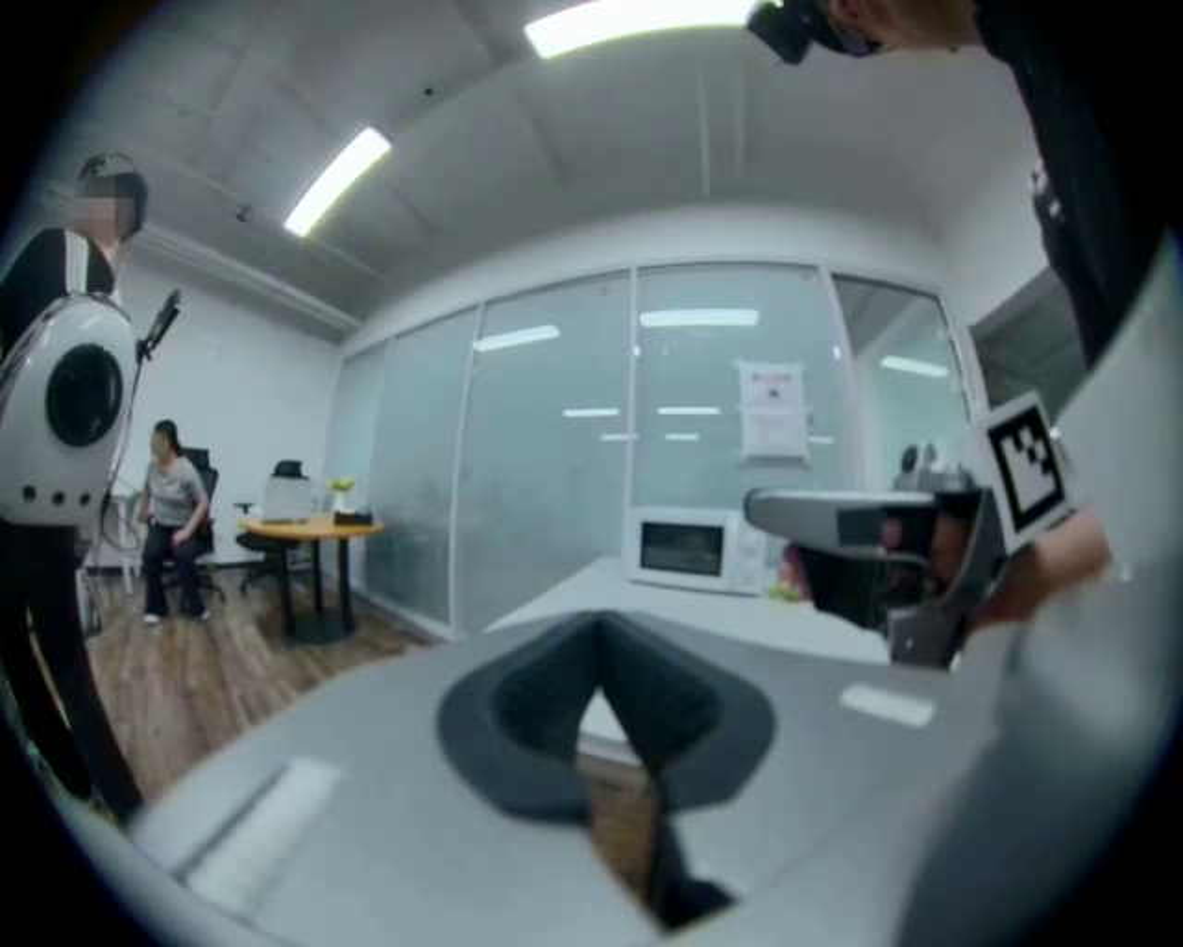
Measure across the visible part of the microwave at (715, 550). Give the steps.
Actual size ≈ 42.8 cm
Endpoints: (625, 545), (766, 554)
Apparent size = √((766 − 625)² + (554 − 545)²) = 141 px
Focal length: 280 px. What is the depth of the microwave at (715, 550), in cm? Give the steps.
Distance = focal length × actual size / apparent size = 280 × 42.8 / 141 = 85.0 cm
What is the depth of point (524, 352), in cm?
154.4
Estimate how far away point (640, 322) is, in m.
1.343
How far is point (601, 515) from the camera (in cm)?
131.2
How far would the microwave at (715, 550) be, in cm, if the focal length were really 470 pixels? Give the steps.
Distance = focal length × actual size / apparent size = 470 × 42.8 / 141 = 142.7 cm
